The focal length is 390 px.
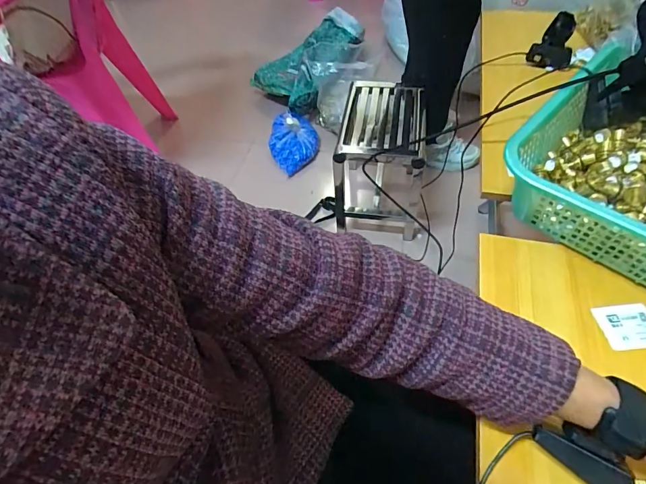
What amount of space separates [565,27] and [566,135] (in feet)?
0.970

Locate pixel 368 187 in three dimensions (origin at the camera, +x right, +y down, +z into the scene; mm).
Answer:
(157, -186, 1319)

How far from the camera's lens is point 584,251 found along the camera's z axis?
46.3 centimetres

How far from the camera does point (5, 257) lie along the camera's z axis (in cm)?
14.6

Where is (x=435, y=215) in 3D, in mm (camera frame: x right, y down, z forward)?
(348, -82, 1189)

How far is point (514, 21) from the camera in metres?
0.909

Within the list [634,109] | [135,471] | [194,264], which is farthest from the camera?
[634,109]

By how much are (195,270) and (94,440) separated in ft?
0.310

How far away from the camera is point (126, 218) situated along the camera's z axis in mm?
176

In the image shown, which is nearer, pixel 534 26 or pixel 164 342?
pixel 164 342

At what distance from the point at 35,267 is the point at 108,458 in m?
0.087

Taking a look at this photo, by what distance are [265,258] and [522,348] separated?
0.208 m

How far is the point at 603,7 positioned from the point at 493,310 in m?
0.641

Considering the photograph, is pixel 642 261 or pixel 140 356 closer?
pixel 140 356

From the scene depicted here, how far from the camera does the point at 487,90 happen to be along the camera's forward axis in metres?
0.801

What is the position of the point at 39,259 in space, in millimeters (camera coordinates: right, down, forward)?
(-111, 7, 150)

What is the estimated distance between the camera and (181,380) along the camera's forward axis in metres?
0.206

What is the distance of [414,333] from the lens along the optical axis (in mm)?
299

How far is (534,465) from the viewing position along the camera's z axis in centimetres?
34.6

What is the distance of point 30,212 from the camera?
0.158 metres

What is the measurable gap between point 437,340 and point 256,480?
19.8 centimetres

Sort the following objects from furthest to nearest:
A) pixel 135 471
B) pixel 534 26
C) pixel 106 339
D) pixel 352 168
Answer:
pixel 352 168 → pixel 534 26 → pixel 135 471 → pixel 106 339
